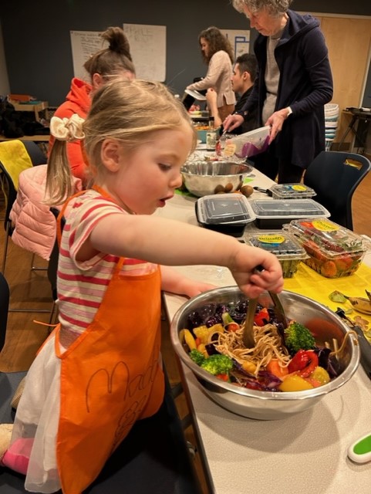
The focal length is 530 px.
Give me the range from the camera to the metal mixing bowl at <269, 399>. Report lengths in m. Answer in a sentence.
I'd estimate 0.765 meters.
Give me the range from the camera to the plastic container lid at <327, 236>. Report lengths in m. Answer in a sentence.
I'd estimate 1.240 meters.
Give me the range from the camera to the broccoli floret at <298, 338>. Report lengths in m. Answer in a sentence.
I'd estimate 0.911 meters.
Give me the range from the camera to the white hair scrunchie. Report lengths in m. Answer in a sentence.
I'd estimate 0.947 meters.
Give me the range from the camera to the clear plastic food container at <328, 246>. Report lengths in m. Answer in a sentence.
I'd estimate 1.205 meters.
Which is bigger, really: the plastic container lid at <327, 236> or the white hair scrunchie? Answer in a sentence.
my pick is the plastic container lid
